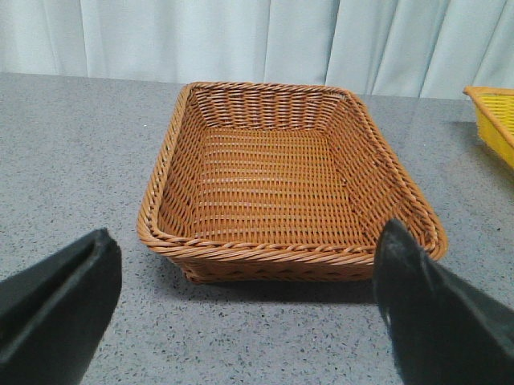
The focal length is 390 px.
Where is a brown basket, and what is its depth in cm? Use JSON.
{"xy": [279, 182], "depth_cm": 45.6}
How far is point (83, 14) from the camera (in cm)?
65.0
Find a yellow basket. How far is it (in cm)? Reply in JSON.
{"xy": [484, 96], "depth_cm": 59.1}
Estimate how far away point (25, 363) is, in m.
0.067
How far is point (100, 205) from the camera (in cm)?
41.3
